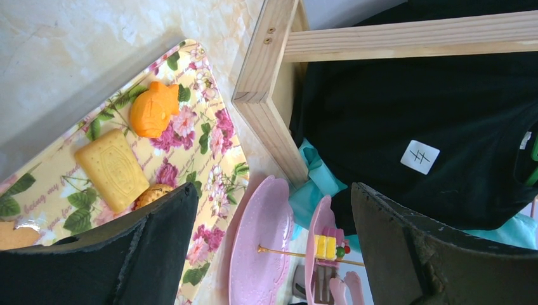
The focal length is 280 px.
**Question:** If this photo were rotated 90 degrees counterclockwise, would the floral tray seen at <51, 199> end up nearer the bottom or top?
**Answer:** bottom

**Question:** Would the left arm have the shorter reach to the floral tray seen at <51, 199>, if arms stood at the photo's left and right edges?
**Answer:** yes

